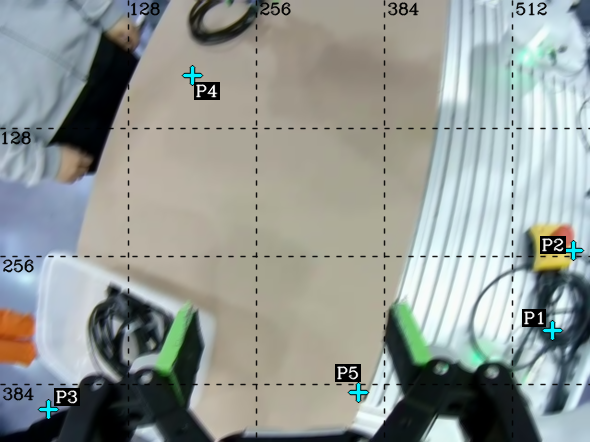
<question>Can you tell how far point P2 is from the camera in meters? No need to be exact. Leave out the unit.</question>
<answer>0.50</answer>
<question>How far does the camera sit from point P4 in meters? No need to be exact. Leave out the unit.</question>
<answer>0.56</answer>
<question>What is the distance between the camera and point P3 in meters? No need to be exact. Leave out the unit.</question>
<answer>1.73</answer>
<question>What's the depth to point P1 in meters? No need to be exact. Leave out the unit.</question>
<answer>0.47</answer>
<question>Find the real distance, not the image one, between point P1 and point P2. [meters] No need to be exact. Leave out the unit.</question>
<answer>0.17</answer>
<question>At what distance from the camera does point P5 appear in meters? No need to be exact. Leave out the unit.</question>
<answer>0.44</answer>
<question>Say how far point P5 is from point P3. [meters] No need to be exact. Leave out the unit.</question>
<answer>2.57</answer>
